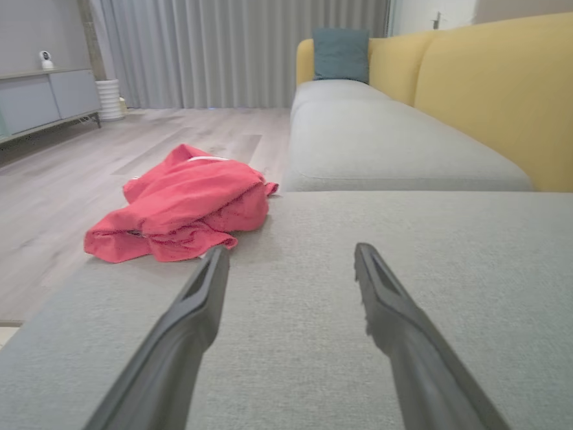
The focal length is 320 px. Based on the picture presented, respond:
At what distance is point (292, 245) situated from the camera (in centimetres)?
36.0

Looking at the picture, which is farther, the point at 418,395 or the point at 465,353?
the point at 465,353

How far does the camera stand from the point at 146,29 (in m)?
3.437

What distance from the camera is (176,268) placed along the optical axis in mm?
337

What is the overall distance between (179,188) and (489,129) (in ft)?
3.107

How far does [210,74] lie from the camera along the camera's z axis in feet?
11.875

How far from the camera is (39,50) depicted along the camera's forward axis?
8.297ft

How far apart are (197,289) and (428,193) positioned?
483mm

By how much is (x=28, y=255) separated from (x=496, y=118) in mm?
1529

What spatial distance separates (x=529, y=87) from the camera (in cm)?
76.5

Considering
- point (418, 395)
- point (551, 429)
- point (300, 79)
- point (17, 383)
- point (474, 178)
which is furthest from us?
point (300, 79)

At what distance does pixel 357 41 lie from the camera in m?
2.617

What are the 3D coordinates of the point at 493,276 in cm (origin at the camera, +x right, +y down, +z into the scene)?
(19.9, 5.9, 29.7)

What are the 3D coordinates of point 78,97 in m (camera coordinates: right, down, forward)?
(-1.663, -0.939, 2.528)

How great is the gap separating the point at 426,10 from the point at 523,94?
6.380 feet

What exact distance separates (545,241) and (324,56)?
8.687 ft

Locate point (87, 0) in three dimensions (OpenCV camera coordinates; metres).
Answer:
(-1.820, -1.964, 2.876)

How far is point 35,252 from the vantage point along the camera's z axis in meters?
1.054

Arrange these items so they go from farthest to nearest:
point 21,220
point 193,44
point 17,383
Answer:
point 193,44 > point 21,220 > point 17,383

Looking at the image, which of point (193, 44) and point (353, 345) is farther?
point (193, 44)

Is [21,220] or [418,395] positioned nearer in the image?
[418,395]

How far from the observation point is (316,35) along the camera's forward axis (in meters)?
2.676

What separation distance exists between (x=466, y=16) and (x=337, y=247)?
197.9cm
